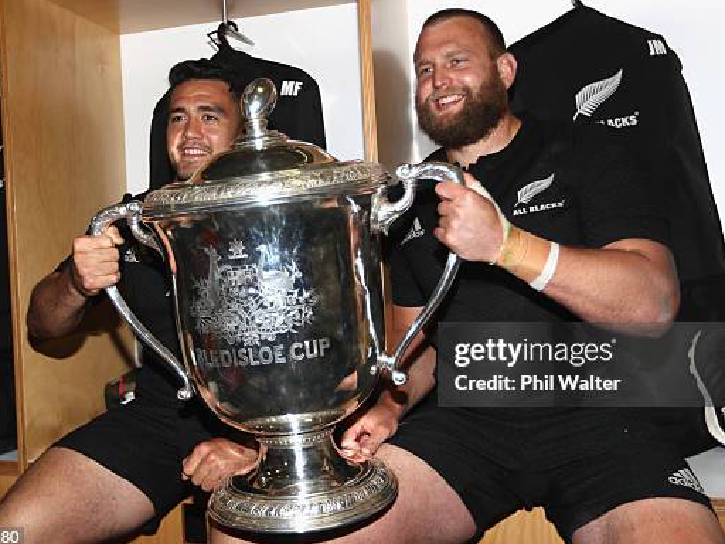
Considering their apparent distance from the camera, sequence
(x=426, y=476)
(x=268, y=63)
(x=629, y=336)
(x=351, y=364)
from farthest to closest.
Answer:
(x=268, y=63), (x=629, y=336), (x=426, y=476), (x=351, y=364)

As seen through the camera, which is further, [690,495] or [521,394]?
[521,394]

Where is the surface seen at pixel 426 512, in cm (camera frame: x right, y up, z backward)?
(9, -35, -120)

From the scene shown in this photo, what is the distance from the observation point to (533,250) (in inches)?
42.3

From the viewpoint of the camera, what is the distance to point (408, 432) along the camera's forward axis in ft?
4.34

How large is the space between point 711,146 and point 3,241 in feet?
5.48

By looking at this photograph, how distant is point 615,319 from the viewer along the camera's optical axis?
1.21m

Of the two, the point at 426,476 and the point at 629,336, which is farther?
the point at 629,336

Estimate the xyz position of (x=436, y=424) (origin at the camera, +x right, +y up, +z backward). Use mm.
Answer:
(121, -248, -1335)

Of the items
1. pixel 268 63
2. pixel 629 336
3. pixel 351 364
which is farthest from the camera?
pixel 268 63

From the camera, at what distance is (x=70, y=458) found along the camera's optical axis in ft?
4.66

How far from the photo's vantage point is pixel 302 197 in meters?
0.89

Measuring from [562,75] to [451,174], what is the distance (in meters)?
0.83

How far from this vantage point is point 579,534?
116cm

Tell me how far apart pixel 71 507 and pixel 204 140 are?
28.4 inches

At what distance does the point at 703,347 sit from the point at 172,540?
105cm

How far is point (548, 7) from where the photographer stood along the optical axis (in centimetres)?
182

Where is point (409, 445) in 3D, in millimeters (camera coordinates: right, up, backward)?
(74, -270, -1276)

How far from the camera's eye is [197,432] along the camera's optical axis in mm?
1495

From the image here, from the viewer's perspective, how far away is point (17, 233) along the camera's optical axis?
165 cm

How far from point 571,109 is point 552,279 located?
680mm

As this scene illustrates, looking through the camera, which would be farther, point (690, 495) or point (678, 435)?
point (678, 435)

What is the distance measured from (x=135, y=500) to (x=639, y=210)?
972mm
